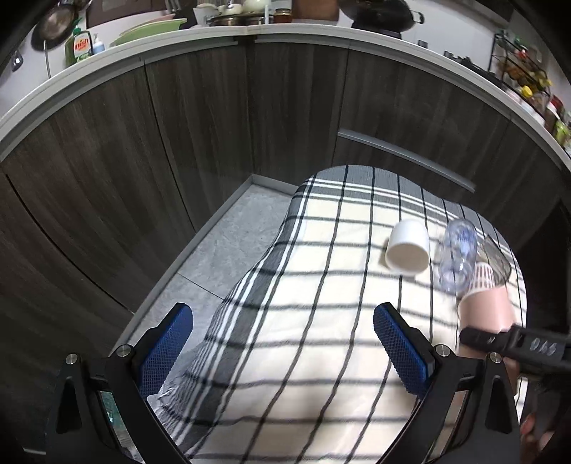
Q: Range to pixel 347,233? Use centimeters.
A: That's 34.6 centimeters.
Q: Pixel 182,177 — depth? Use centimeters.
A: Somewhere near 64.5 centimeters.
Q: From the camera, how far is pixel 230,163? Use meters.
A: Approximately 0.873 meters.
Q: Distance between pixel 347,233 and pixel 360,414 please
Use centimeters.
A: ~26.9 centimeters
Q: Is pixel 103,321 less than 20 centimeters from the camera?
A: No
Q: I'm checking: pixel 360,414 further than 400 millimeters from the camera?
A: No
